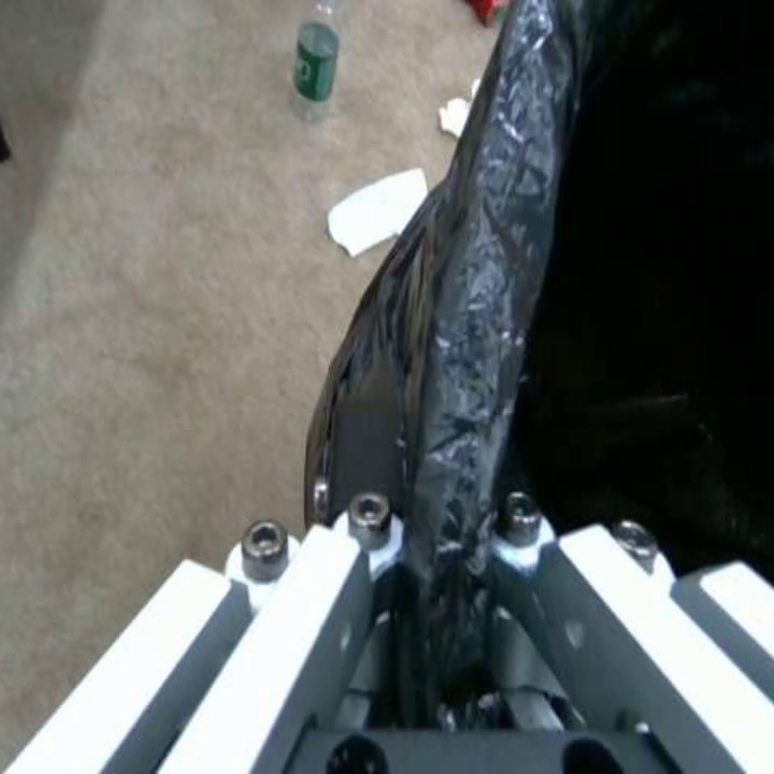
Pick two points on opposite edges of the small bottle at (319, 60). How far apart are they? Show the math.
True size ≈ 5.3 cm
Endpoints: (296, 58), (335, 62)
Size in pixels = sqrt((335 - 296)^2 + (62 - 58)^2) = 39 px
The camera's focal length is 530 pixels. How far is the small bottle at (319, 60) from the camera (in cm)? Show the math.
Distance from the camera = focal length * true size / size in pixels = 530 * 5.3 / 39 = 72.0 cm
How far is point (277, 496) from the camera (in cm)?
52.5
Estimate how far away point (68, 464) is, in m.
0.48
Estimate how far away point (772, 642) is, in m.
0.07
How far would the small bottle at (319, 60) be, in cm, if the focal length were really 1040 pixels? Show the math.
Distance from the camera = focal length * true size / size in pixels = 1040 * 5.3 / 39 = 141.3 cm
